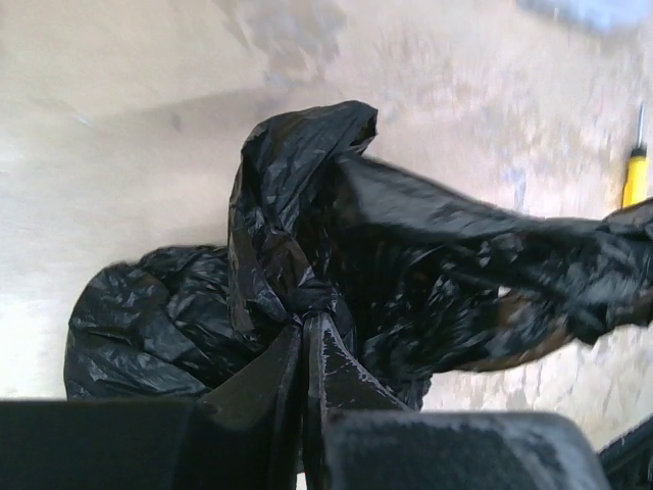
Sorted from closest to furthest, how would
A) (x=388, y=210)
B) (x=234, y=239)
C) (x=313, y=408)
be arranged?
(x=313, y=408), (x=234, y=239), (x=388, y=210)

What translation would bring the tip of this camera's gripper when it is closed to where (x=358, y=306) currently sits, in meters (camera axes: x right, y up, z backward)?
(0.019, -0.001, -0.039)

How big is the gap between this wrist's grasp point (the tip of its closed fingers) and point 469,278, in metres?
0.070

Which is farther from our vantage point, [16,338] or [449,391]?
[449,391]

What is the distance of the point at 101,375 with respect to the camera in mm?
206

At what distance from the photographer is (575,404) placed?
41.4cm

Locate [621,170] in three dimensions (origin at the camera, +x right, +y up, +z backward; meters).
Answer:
(0.318, 0.080, -0.462)

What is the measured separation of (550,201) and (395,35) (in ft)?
0.702

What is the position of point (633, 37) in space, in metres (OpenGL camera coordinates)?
(0.346, 0.234, -0.484)

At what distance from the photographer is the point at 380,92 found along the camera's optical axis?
0.349 meters

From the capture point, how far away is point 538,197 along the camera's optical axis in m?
0.411

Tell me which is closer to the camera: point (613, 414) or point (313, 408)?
point (313, 408)

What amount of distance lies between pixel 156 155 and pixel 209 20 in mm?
101

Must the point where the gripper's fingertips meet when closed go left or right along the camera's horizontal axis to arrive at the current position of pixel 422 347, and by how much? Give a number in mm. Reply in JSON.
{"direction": "right", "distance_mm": 45}

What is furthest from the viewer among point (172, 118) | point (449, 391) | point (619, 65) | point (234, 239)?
point (619, 65)

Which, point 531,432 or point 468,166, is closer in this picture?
point 531,432

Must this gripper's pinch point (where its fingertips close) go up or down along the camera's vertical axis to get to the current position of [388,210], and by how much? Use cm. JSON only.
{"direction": "up", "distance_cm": 4.0}

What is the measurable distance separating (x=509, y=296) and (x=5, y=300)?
0.263 meters

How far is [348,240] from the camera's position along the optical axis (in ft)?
0.605

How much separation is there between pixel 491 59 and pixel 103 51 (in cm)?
31.9

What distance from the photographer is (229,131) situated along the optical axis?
300mm

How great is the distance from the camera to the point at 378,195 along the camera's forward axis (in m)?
0.187

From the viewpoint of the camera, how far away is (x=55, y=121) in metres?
0.261

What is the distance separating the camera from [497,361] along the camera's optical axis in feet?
0.601

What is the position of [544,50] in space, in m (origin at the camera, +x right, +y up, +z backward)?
(0.215, 0.192, -0.426)

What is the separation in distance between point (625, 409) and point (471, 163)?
309 millimetres

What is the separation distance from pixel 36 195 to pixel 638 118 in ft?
1.883
